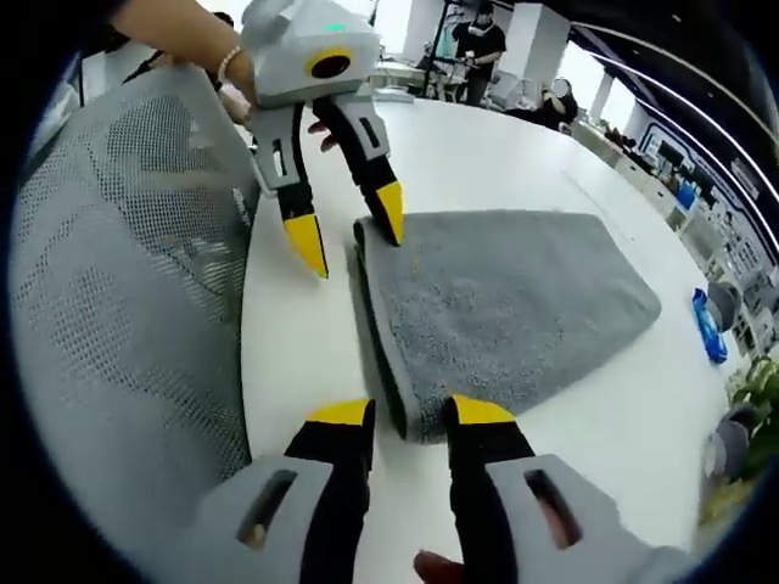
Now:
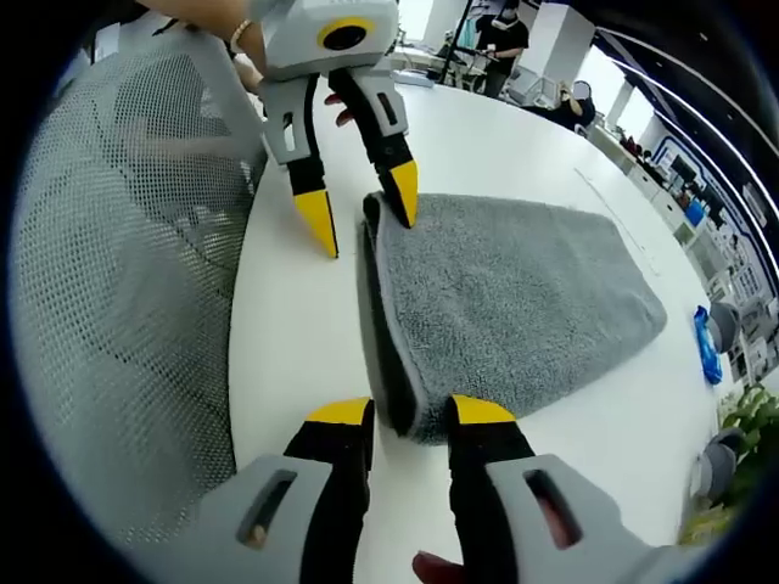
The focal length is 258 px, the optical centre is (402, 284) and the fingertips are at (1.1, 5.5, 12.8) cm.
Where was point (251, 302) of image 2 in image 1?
[256, 326]
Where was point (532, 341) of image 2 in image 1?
[523, 343]
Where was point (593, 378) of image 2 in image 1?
[589, 371]
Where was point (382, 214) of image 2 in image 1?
[370, 236]
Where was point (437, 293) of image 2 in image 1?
[428, 308]
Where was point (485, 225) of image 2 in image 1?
[470, 238]
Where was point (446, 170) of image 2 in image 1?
[429, 187]
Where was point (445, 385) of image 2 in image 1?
[444, 387]
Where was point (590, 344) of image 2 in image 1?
[582, 340]
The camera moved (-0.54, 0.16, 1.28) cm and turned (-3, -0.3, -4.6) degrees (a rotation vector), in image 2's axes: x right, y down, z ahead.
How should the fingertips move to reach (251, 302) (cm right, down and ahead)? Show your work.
In image 1: (256, 326)
Lens distortion: too large to triangulate
Estimated depth: about 14.0 cm
Right of the camera: about -9.4 cm
Down from the camera: about 1.1 cm
From the fingertips = (right, down, depth) - fingertips = (-9.4, 1.1, 14.0) - (1.1, 5.5, 12.8) = (-10.5, -4.4, 1.2) cm
If I closed now, would that point be between the fingertips? no
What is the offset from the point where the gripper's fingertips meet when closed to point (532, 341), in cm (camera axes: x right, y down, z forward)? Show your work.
In image 1: (523, 343)
Lens distortion: too large to triangulate
Estimated depth: about 15.3 cm
Right of the camera: about 8.7 cm
Down from the camera: about 3.8 cm
From the fingertips = (right, down, depth) - fingertips = (8.7, 3.8, 15.3) - (1.1, 5.5, 12.8) = (7.6, -1.7, 2.5) cm
If I closed now, would that point be between the fingertips? no
